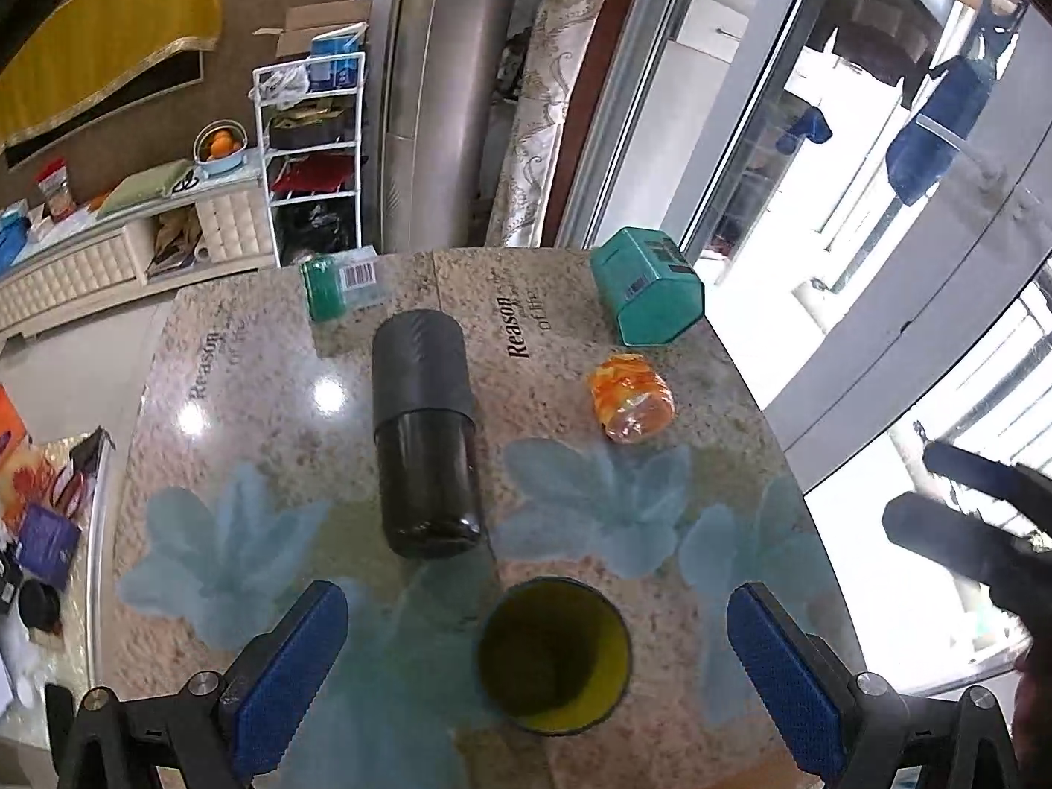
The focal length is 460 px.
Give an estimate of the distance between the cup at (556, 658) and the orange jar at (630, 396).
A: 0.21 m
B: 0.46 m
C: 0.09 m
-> A: 0.21 m
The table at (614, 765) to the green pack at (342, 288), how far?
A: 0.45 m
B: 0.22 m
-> A: 0.45 m
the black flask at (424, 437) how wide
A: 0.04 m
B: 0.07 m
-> B: 0.07 m
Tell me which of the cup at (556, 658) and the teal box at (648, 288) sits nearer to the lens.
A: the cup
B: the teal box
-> A: the cup
